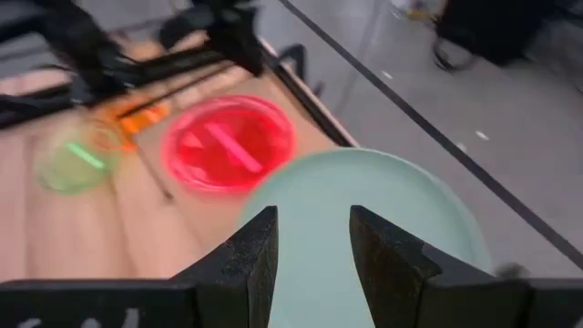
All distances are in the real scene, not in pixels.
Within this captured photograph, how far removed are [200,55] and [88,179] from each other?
15.16 inches

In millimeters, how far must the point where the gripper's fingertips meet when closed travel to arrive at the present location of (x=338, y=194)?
200

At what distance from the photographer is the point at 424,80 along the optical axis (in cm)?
209.9

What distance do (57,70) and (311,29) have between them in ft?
6.997

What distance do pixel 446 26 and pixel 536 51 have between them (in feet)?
2.486

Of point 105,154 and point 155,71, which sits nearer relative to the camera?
point 105,154

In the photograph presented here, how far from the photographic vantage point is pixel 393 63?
87.03 inches

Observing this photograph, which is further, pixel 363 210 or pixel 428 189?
pixel 428 189

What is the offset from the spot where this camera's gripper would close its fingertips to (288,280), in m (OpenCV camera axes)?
(-0.012, 0.076, 0.134)

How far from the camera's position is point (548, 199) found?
60.30 inches

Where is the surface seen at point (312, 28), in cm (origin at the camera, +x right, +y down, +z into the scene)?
(19.7, -115.8, 250.2)

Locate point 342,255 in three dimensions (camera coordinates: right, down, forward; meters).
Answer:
(0.047, 0.079, 0.260)

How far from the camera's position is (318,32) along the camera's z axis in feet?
8.109

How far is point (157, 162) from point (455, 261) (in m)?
0.360

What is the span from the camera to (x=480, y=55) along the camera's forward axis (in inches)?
90.85

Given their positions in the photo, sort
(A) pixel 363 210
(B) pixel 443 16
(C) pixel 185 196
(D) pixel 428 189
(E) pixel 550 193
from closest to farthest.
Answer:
(A) pixel 363 210, (D) pixel 428 189, (C) pixel 185 196, (E) pixel 550 193, (B) pixel 443 16

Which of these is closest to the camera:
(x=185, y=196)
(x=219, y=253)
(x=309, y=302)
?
(x=219, y=253)

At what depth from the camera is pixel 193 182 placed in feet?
1.111

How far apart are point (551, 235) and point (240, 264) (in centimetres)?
188.7

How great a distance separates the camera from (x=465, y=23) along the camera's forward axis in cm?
224.2

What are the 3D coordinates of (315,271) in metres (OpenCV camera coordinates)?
(0.022, 0.089, 0.249)

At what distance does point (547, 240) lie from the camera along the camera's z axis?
1.401 metres

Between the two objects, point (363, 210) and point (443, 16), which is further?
point (443, 16)

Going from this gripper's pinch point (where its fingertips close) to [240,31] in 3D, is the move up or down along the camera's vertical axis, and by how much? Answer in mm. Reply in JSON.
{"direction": "up", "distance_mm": 172}

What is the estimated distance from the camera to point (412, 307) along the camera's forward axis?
6.4 cm

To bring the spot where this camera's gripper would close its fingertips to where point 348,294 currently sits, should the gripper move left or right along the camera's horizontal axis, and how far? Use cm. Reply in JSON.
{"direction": "right", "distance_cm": 3.6}

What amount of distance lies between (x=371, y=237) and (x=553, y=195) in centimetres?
201.4
